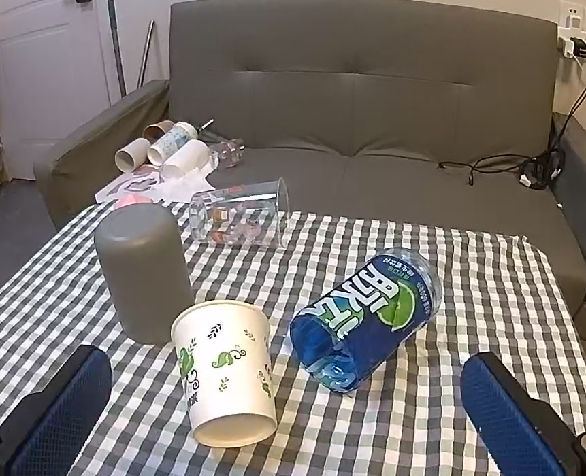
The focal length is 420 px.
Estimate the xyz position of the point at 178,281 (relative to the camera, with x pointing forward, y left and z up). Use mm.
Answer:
(318, 89, -34)

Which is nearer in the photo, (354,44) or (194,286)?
(194,286)

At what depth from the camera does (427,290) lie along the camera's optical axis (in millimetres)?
300

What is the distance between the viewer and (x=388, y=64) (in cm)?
104.7

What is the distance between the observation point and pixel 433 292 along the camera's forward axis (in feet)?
1.003

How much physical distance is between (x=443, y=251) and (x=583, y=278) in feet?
1.717

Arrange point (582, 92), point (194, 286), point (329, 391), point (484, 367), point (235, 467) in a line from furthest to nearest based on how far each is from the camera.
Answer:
point (582, 92), point (194, 286), point (329, 391), point (235, 467), point (484, 367)

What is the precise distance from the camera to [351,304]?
10.86 inches

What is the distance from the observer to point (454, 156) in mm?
1089

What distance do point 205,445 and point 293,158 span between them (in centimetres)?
95.0

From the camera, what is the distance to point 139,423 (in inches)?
10.41

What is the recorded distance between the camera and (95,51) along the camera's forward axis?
1.350m

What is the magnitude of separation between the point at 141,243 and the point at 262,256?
0.164 m

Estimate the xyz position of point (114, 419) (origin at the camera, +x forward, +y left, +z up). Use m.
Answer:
(0.265, 0.129, -0.132)

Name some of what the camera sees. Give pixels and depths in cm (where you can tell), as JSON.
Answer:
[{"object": "clear glass", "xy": [240, 215]}, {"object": "blue bottle", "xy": [367, 317], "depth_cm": 26.8}]

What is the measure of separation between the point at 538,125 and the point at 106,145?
119.1 cm

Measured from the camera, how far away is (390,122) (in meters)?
1.103

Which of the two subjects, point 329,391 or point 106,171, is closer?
point 329,391
